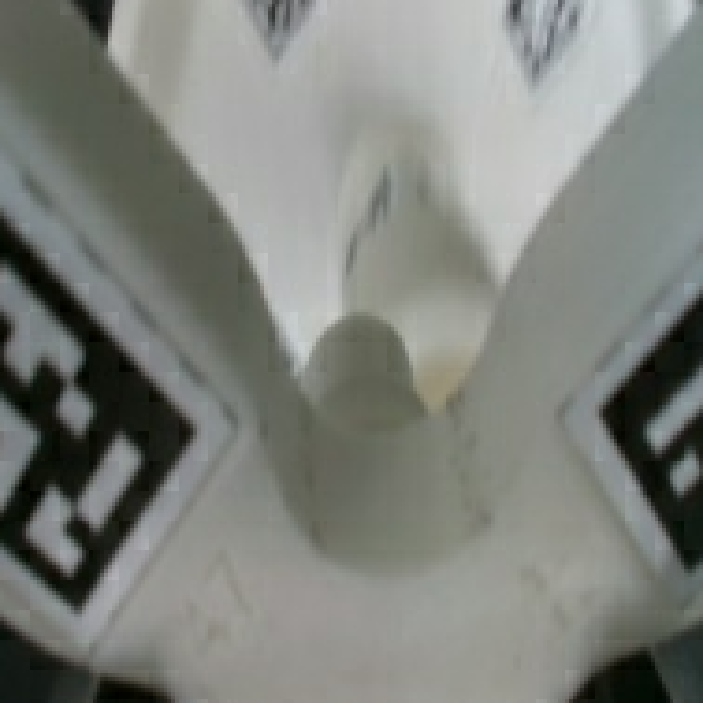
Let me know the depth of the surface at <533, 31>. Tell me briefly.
In this image, the depth of the surface at <533, 31> is roughly 198 mm.
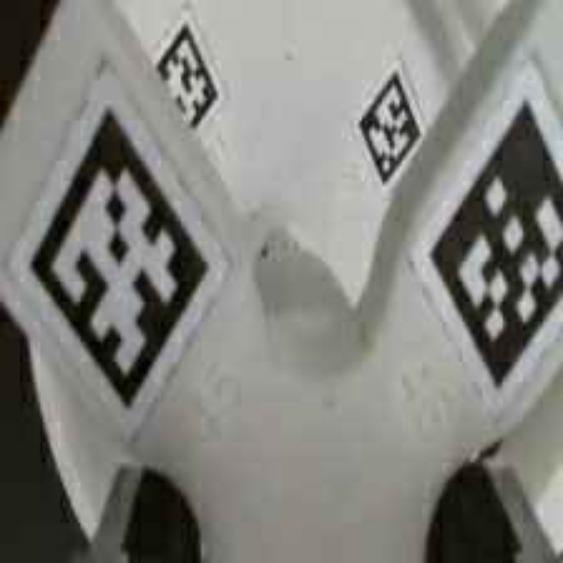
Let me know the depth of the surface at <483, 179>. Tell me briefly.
In this image, the depth of the surface at <483, 179> is roughly 53 mm.
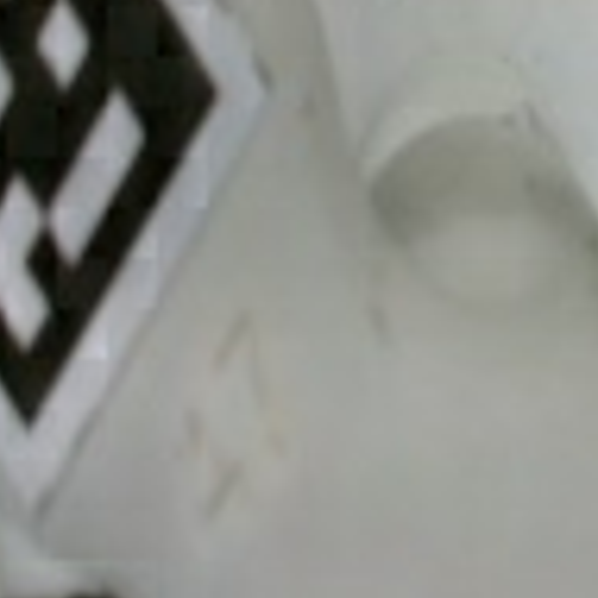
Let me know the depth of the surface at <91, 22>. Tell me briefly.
In this image, the depth of the surface at <91, 22> is roughly 66 mm.
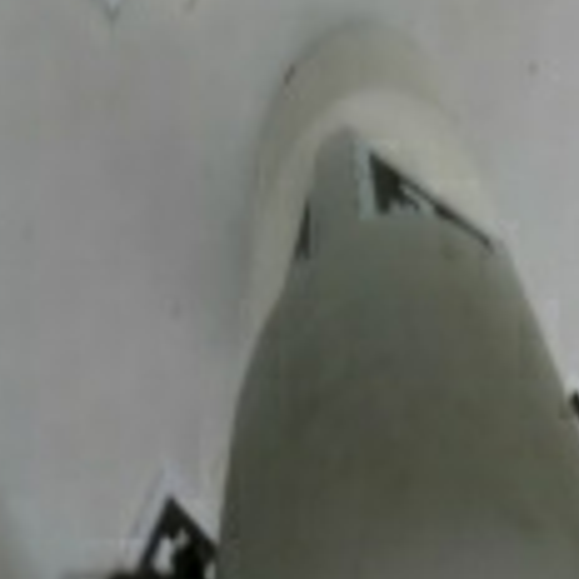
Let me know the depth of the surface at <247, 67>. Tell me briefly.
In this image, the depth of the surface at <247, 67> is roughly 150 mm.
